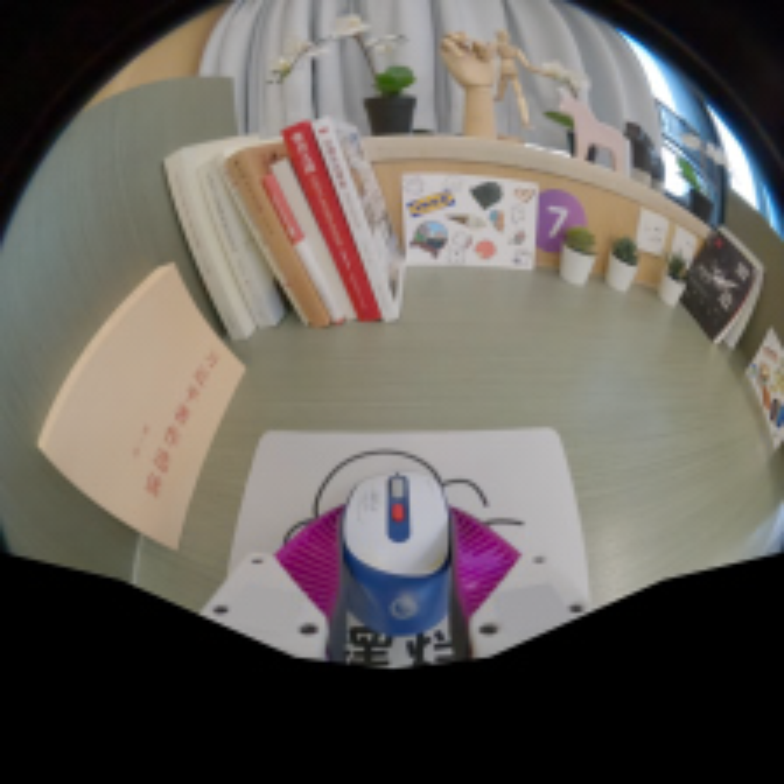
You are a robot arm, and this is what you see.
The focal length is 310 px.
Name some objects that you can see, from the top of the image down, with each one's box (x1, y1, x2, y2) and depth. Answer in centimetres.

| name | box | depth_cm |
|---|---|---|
| white book | [312, 119, 406, 322] | 26.1 |
| red book | [284, 122, 382, 322] | 20.3 |
| white book | [164, 136, 256, 340] | 28.4 |
| brown book | [224, 144, 332, 329] | 20.7 |
| white book | [273, 158, 357, 322] | 28.6 |
| white book | [200, 158, 287, 329] | 31.0 |
| white sticker sheet | [402, 172, 539, 270] | 39.9 |
| small potted succulent | [560, 228, 595, 287] | 36.5 |
| small potted succulent | [606, 238, 637, 290] | 37.8 |
| white mouse pad | [228, 427, 588, 606] | 21.4 |

